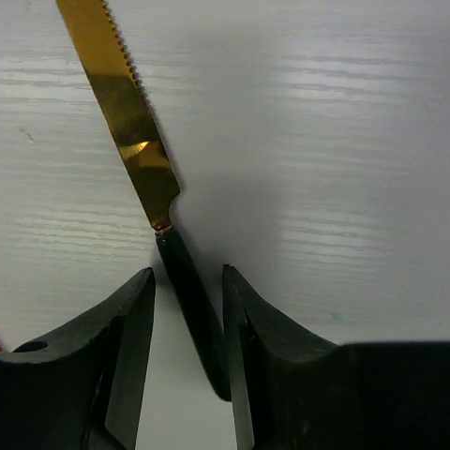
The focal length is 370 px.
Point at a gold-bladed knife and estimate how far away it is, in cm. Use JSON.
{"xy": [103, 55], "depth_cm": 12.5}
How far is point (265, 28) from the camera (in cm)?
12.0
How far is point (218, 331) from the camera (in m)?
0.16
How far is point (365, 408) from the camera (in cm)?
3.0
